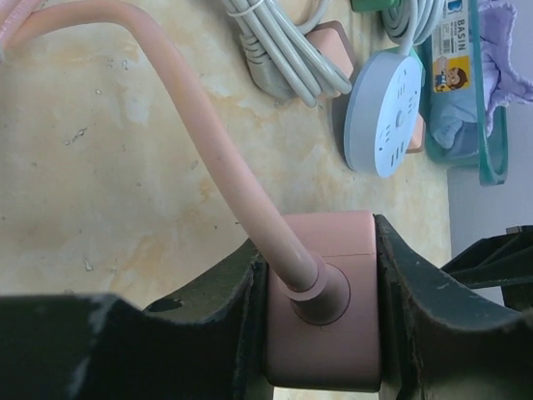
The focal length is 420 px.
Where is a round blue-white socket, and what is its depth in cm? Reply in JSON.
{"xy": [384, 100], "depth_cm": 32.2}
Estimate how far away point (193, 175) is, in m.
0.217
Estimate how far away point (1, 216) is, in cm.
14.2
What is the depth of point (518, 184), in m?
0.708
